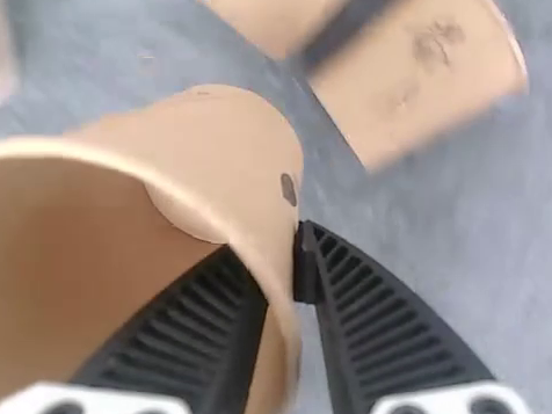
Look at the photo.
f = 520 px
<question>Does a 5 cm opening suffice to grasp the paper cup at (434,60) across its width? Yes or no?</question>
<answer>no</answer>
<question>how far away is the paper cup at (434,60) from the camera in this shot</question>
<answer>about 23.9 cm</answer>
